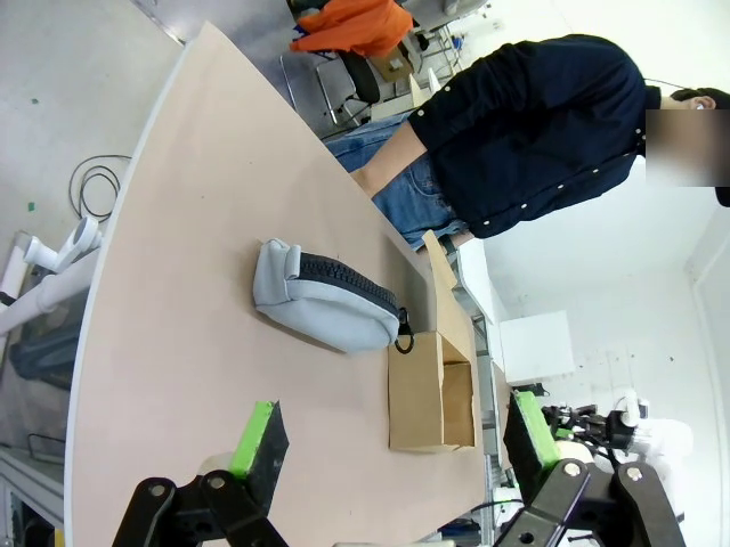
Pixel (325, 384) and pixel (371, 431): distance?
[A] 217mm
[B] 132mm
[B]
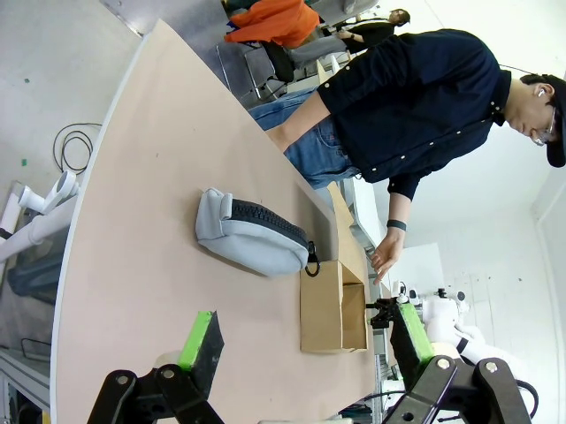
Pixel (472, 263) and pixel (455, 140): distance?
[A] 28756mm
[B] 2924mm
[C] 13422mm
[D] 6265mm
[B]
